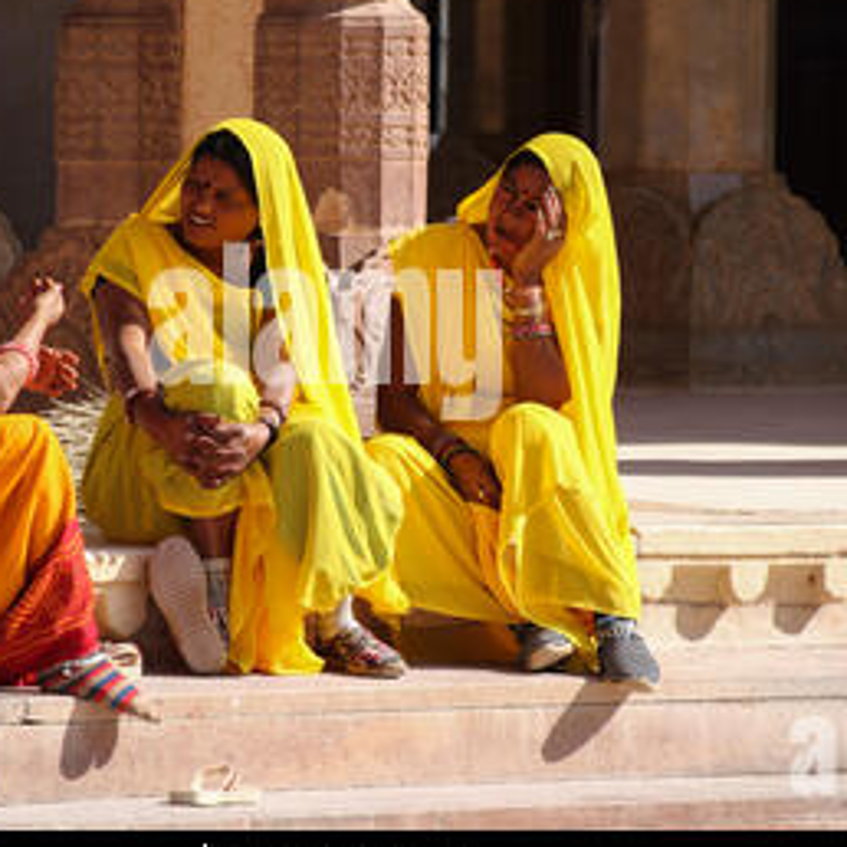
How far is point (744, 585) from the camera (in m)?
13.008
